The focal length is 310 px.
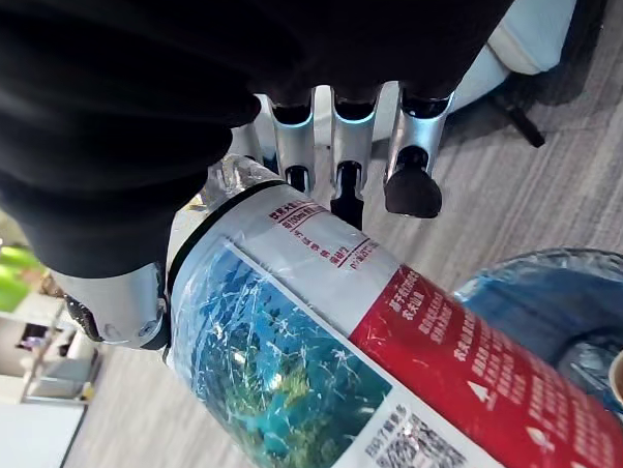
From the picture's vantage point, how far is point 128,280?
0.221 ft

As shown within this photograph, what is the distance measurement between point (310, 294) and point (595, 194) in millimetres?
576

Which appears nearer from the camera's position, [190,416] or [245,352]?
[245,352]

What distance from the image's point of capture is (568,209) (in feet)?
1.59

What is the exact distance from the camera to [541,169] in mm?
539

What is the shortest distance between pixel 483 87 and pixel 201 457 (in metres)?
1.18

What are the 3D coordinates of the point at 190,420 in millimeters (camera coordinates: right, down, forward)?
(-426, 660, 1064)

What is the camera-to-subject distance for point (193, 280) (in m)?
0.08

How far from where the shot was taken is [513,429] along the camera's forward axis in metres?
0.06

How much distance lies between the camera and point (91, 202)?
0.171ft

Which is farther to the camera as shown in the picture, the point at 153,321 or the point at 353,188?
the point at 353,188

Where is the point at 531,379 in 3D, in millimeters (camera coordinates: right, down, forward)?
(52, 34, 75)

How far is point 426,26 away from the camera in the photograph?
0.06 m

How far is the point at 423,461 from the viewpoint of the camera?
0.189 ft

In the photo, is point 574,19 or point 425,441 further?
point 574,19

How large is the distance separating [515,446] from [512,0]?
0.09 m

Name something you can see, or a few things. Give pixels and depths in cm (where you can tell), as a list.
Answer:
- bottle (388, 364): 6.3 cm
- bin (595, 323)

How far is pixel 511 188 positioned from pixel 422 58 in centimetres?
59.4
